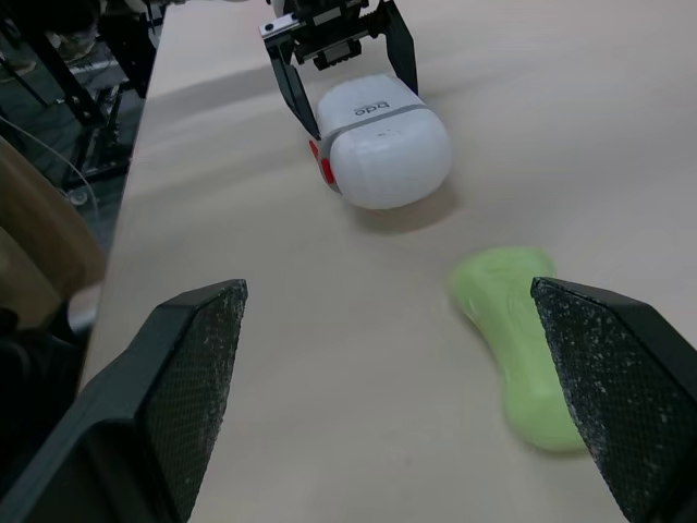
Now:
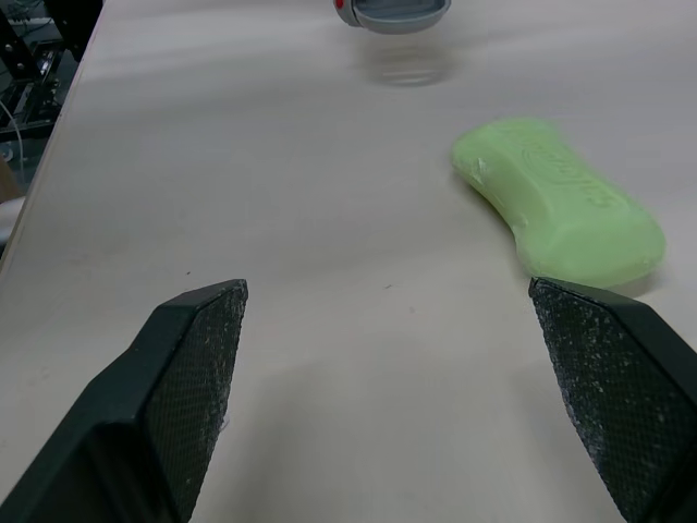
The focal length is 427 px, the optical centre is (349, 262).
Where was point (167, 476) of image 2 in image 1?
on the gripper
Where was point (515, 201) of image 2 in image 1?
[501, 351]
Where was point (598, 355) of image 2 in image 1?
on the gripper
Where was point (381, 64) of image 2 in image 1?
hidden
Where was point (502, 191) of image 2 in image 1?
[491, 337]
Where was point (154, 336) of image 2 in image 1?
on the gripper
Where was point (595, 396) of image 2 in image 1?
on the gripper
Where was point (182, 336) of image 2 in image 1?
on the gripper
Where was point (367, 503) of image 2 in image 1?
out of view
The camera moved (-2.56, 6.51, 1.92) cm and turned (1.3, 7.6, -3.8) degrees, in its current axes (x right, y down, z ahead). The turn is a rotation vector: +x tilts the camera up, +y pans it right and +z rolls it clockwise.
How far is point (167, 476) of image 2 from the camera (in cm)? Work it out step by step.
Same point in image 1: it moves with the camera, so can't triangulate
Depth ≈ 6.2 cm
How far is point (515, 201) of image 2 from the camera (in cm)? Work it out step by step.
Same point in image 1: (501, 351)
Lens distortion: small
With the camera's turn undone = (501, 351) rotated by (-1.3, -7.6, 3.8) degrees = (434, 366)
Shift in y = 366 − 201 = 165 px
Pixels from centre = 366 − 262 = 104 px
Depth = (focal length × move down − pixels from centre × move ahead) / shift = (427 × 6.51 − 104 × 1.92) / 165 = (2779.77 − 199.68) / 165 = 2580.09 / 165 = 15.6 cm
